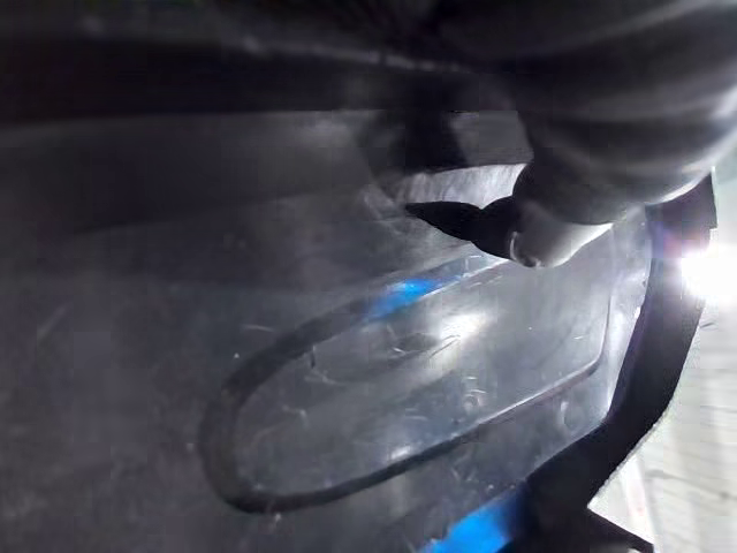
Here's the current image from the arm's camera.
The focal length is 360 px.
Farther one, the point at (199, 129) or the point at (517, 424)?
The point at (517, 424).
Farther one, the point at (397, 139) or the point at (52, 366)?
The point at (397, 139).
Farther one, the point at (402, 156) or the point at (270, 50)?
The point at (402, 156).
